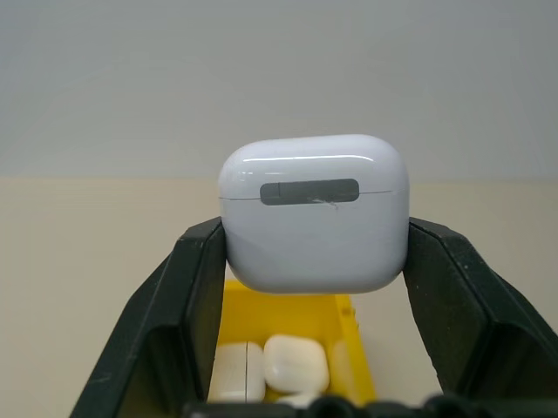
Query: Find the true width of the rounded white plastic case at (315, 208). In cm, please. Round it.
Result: Probably around 5 centimetres.
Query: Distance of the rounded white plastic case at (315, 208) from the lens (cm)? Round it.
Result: Somewhere near 9 centimetres.
